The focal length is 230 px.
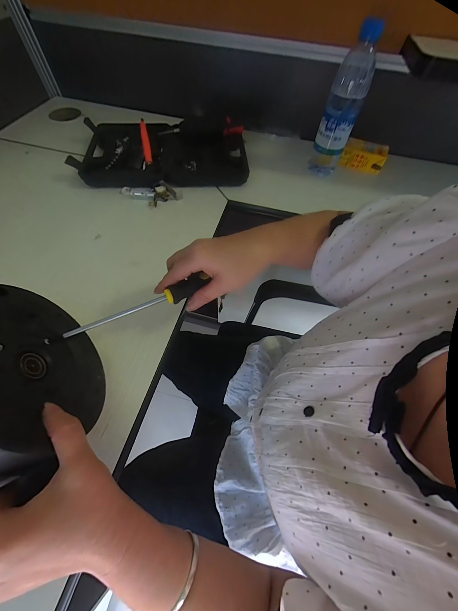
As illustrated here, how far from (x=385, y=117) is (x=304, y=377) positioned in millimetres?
602

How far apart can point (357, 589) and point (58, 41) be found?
41.94 inches

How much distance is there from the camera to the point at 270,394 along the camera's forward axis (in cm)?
28.4

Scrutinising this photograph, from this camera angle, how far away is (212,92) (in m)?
0.569

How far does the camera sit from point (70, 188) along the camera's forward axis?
0.472m

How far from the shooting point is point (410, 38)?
43.3cm

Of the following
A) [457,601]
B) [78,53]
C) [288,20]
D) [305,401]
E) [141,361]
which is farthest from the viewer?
[78,53]

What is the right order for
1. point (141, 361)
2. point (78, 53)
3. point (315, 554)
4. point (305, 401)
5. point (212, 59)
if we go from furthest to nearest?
1. point (78, 53)
2. point (212, 59)
3. point (141, 361)
4. point (305, 401)
5. point (315, 554)

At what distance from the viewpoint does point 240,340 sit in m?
0.620

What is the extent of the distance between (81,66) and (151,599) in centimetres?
101.1

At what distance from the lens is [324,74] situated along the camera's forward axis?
0.495 m

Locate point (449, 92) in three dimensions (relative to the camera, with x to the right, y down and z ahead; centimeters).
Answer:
(35.8, -34.6, 38.1)

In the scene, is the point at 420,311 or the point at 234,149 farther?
the point at 234,149

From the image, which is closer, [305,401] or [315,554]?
[315,554]

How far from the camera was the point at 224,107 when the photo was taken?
0.589 m

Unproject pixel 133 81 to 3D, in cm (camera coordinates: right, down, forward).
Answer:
(-24.6, -57.8, 60.6)

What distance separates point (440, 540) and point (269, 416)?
15.3cm

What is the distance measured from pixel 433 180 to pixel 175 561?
86.9 cm

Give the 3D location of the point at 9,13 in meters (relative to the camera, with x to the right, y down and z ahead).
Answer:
(-0.511, -0.681, 0.545)

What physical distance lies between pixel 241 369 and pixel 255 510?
0.228m

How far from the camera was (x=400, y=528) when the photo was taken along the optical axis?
14.4 centimetres

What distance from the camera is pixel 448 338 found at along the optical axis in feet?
0.534

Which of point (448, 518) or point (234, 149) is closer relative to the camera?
point (448, 518)
